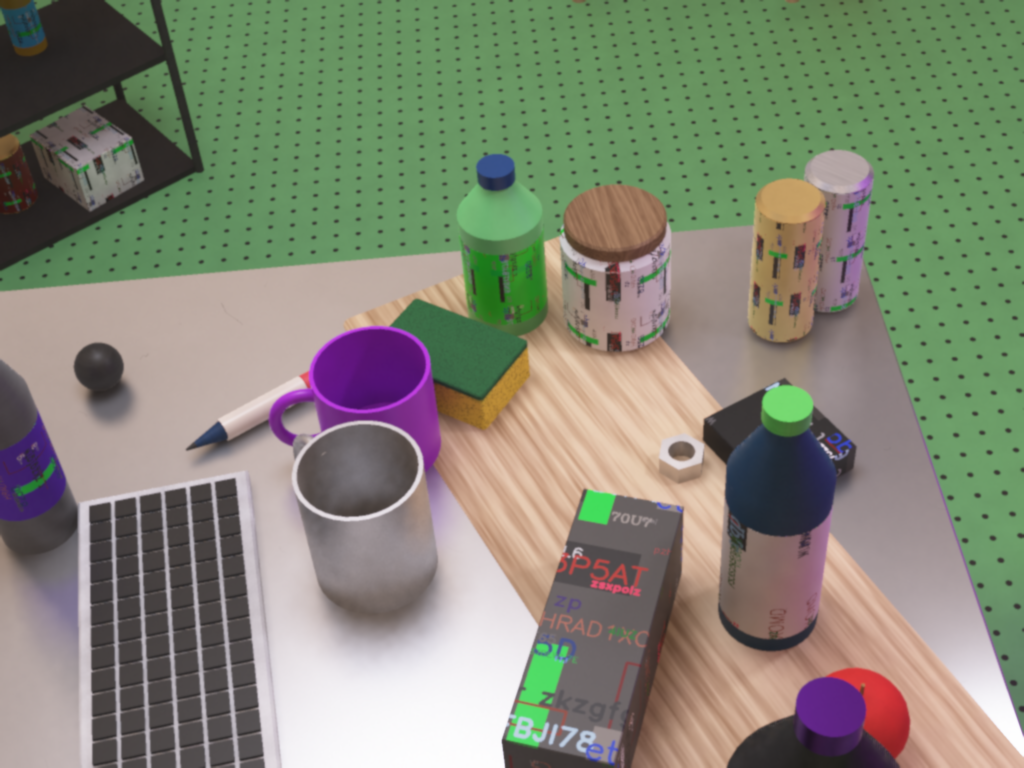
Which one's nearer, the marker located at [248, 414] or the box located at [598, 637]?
box
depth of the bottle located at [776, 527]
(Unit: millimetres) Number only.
953
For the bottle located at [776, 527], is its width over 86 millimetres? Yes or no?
no
